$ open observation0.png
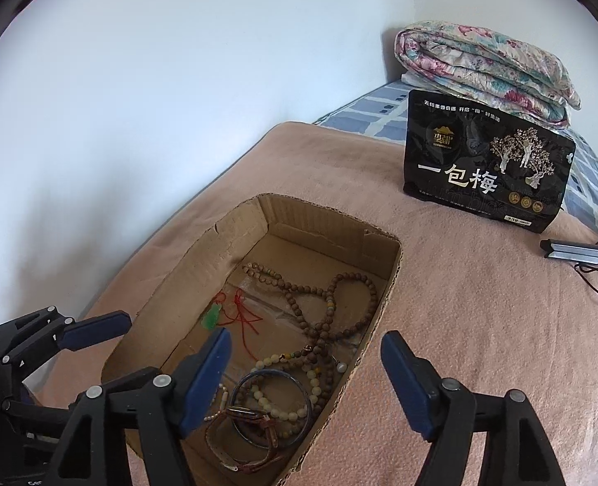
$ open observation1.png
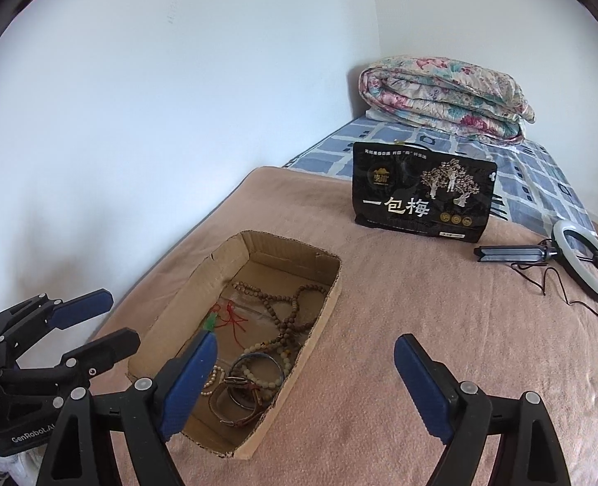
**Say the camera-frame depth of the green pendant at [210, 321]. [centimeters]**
32.2

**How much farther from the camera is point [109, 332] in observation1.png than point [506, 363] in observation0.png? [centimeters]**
16.9

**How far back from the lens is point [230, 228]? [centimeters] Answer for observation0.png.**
26.1

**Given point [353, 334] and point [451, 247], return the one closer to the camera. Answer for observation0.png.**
point [353, 334]

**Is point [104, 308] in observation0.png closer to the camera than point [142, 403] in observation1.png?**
no

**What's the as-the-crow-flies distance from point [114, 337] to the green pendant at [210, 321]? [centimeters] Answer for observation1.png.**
21.9

